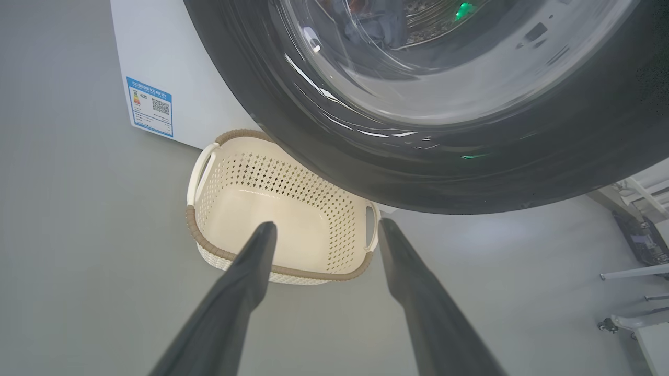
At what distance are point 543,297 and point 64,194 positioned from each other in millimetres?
1176

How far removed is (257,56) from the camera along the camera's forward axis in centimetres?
28.5

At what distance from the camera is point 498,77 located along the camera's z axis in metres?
0.33

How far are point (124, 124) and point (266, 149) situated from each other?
27.4 cm

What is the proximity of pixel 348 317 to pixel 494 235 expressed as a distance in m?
0.62

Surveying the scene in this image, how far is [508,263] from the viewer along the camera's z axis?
770 millimetres

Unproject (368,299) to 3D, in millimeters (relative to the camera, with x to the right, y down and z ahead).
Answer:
(66, 227, 488)

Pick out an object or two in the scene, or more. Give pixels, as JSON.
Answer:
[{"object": "small caster", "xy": [607, 325]}]

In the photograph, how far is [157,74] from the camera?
344 millimetres

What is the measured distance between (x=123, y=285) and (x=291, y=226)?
0.27 meters

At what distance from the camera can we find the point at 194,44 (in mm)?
307

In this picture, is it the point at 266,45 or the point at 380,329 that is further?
the point at 380,329

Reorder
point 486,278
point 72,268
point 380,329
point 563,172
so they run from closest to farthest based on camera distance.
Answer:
point 563,172
point 72,268
point 380,329
point 486,278

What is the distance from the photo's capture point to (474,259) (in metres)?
0.70

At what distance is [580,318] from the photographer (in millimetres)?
786

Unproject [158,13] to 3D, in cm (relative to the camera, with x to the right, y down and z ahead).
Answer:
(-20.4, -19.7, 27.8)

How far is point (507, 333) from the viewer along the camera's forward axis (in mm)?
614

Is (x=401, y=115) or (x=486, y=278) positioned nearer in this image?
(x=401, y=115)
